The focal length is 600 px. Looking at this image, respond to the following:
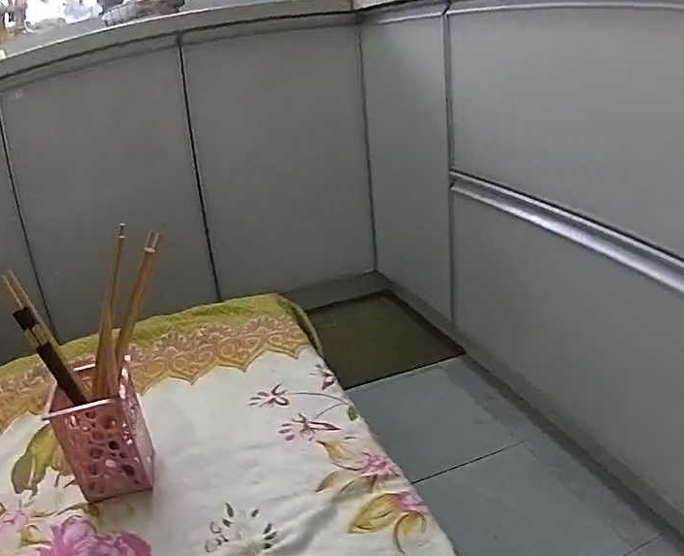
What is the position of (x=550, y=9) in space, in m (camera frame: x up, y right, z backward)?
(0.381, 0.266, -0.726)

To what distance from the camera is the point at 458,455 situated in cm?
96.0

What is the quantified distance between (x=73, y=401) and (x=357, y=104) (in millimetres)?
1057

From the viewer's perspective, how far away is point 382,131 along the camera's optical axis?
4.344 feet

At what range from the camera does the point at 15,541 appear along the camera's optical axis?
442 millimetres

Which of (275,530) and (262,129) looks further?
(262,129)

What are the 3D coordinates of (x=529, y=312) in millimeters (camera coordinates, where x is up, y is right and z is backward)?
(-51, 303, -940)

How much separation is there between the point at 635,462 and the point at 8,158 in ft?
4.263

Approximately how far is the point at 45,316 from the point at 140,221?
0.306 metres

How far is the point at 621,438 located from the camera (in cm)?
76.3

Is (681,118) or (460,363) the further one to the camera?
(460,363)

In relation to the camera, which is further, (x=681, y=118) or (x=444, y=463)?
(x=444, y=463)

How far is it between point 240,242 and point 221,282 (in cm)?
10.6

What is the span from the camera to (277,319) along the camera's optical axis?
778 mm

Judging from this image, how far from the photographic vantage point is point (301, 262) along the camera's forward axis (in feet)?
4.809

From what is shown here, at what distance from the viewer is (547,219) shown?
33.16 inches

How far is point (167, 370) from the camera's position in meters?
0.691
